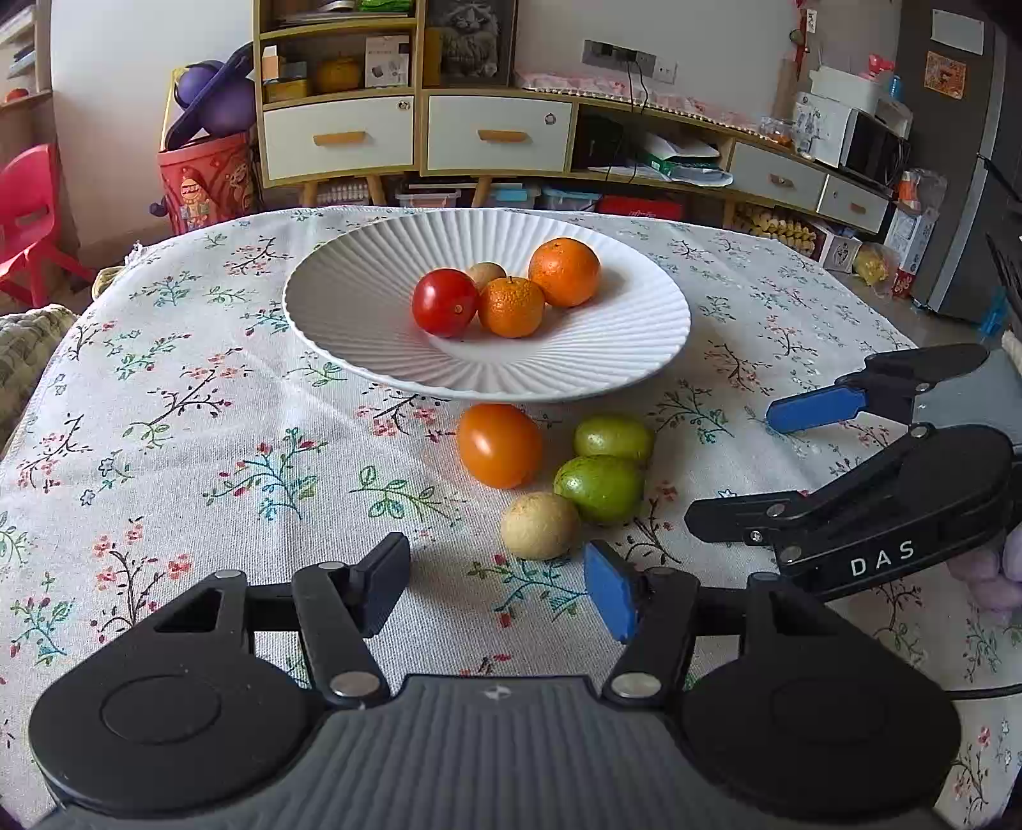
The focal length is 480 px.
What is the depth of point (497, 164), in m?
1.042
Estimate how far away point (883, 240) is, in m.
1.421
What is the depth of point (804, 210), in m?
1.285
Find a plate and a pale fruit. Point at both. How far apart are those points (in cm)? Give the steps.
Plate: at (357, 281), depth ≈ 25.1 cm
Pale fruit: at (540, 525), depth ≈ 15.2 cm
Offset in the image plane ≈ 14.9 cm
Depth offset = 25.1 - 15.2 = 9.9 cm
Distance = √(offset in the image plane² + depth offset²) = √(14.9² + 9.9²) = 17.9 cm
